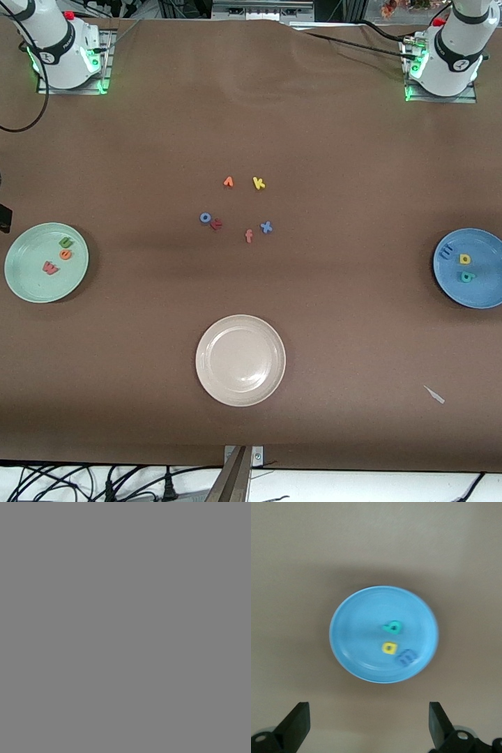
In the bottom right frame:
* **gripper line to the blue plate @ (354,633), vertical (wrist cam):** up by 3.6 centimetres
* **fingertip advance needed to reach the blue plate @ (354,633):** 23.2 centimetres
* **required lateral move for the blue plate @ (354,633):** left
